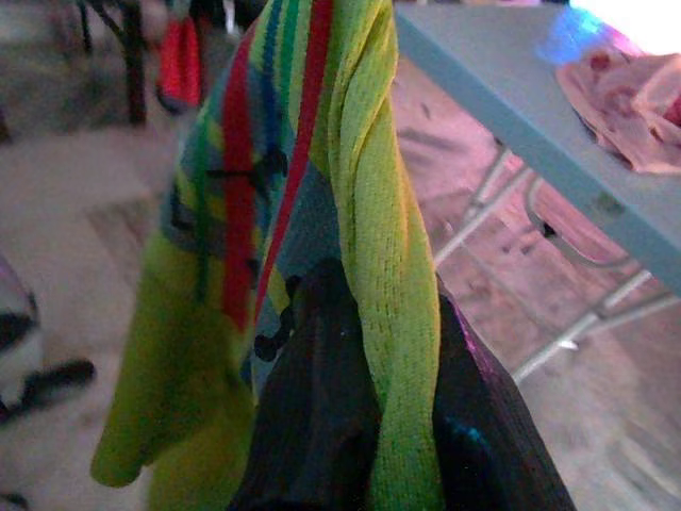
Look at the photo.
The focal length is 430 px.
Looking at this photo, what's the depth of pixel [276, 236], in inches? 4.2 inches.
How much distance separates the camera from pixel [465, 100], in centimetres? 54.6 centimetres.
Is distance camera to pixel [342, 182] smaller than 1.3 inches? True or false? False.
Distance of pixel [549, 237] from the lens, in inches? 37.5 inches.
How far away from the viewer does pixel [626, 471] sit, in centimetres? 110.6 centimetres.
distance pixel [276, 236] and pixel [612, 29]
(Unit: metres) 1.152 metres.
